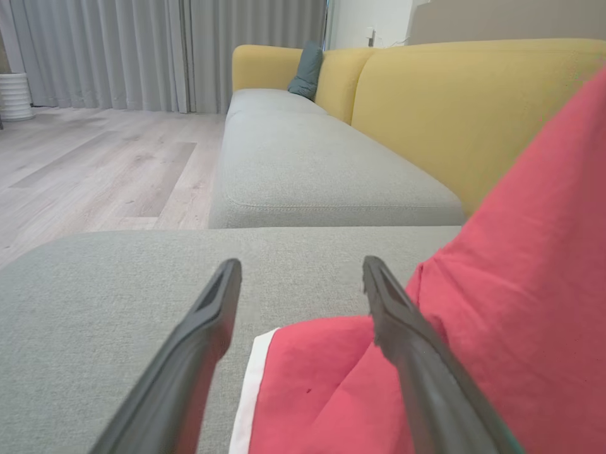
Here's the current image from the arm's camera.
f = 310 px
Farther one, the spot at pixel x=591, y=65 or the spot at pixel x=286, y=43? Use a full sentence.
Between the spot at pixel x=591, y=65 and the spot at pixel x=286, y=43, the object deeper in the scene is the spot at pixel x=286, y=43.
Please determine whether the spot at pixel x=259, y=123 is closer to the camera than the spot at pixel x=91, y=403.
no
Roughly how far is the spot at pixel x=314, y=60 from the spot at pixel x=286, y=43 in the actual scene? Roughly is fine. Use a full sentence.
The estimated distance from the spot at pixel x=286, y=43 to the spot at pixel x=314, y=60 is 55 inches.
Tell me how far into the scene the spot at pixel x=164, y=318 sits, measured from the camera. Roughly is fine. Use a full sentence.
From the viewpoint of this photo, the spot at pixel x=164, y=318 is 10 inches away.
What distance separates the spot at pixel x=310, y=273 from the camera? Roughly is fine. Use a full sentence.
The range from the camera to the spot at pixel x=310, y=273 is 13 inches.
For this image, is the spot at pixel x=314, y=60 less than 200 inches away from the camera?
yes
